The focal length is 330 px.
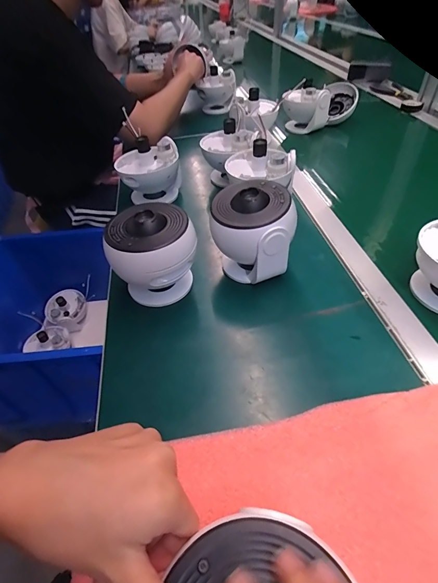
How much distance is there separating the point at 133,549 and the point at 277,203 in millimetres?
367

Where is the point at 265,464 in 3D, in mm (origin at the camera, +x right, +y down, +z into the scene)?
(41, 155, 293)

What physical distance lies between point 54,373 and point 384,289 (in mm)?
587

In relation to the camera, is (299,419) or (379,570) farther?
(299,419)

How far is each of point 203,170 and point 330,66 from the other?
5.919 feet

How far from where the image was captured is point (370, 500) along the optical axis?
269 millimetres

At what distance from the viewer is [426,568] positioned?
0.775ft

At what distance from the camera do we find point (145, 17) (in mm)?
2246

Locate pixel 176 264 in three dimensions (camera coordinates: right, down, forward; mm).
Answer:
(-52, -33, 399)

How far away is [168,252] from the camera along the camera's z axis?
383 millimetres

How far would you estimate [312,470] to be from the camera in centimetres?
28.8

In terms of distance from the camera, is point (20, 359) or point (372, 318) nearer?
point (372, 318)

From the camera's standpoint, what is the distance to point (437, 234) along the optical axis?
0.415 metres

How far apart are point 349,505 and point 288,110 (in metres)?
0.833

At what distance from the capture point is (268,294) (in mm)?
454

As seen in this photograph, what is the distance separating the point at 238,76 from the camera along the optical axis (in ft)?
4.721

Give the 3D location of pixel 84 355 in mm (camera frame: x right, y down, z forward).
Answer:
(-251, 119, 607)

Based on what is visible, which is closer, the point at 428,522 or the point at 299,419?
the point at 428,522

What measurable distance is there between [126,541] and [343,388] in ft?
0.881

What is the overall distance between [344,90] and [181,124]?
47.1cm

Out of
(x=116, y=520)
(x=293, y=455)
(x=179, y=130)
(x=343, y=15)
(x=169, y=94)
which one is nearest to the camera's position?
(x=116, y=520)

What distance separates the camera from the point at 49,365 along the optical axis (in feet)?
1.997

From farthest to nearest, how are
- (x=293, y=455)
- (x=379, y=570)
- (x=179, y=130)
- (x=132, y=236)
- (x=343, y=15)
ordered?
(x=343, y=15) > (x=179, y=130) > (x=132, y=236) > (x=293, y=455) > (x=379, y=570)
